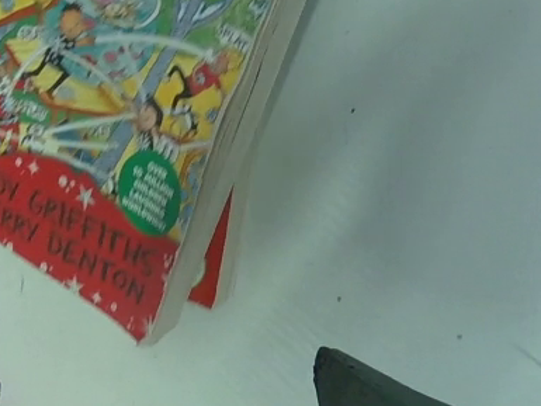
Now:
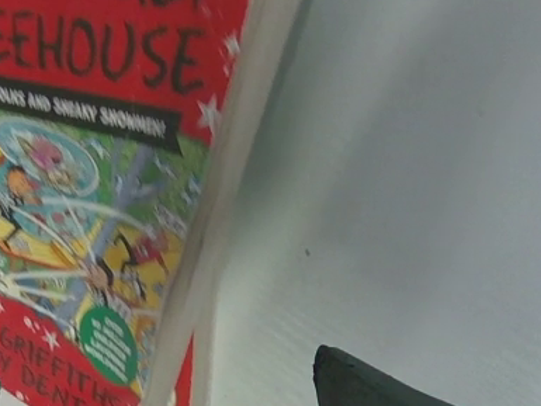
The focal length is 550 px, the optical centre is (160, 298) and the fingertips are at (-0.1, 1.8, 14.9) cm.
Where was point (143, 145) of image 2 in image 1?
out of view
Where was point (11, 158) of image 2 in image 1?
out of view
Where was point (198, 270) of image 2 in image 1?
[255, 94]
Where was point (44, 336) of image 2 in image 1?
[78, 194]
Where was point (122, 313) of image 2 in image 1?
[168, 154]
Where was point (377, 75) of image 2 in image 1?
out of view
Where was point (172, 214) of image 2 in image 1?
[236, 30]
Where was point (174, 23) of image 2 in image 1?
out of view
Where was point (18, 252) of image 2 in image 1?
[62, 102]
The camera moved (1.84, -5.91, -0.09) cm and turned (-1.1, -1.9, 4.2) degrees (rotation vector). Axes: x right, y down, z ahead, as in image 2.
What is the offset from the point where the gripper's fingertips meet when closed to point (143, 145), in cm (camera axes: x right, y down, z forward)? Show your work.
In image 1: out of view, so can't triangulate
Estimated depth ≈ 15.8 cm
Right of the camera = (x − centre x) × depth / focal length = (143 − 160) × 15.8 / 550 = -0.5 cm
Down from the camera = (y − centre y) × depth / focal length = (145 − 298) × 15.8 / 550 = -4.4 cm
From the fingertips = (right, down, depth) − fingertips = (-0.5, -4.4, 15.8) − (-0.1, 1.8, 14.9) = (-0.4, -6.2, 0.9) cm
Is that point where the fingertips would close? no
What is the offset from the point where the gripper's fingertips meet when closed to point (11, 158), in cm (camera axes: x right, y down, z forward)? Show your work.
In image 1: out of view, so can't triangulate
Estimated depth ≈ 19.4 cm
Right of the camera = (x − centre x) × depth / focal length = (11 − 160) × 19.4 / 550 = -5.3 cm
Down from the camera = (y − centre y) × depth / focal length = (158 − 298) × 19.4 / 550 = -4.9 cm
From the fingertips = (right, down, depth) − fingertips = (-5.3, -4.9, 19.4) − (-0.1, 1.8, 14.9) = (-5.2, -6.7, 4.5) cm
Is that point where the fingertips would close? no
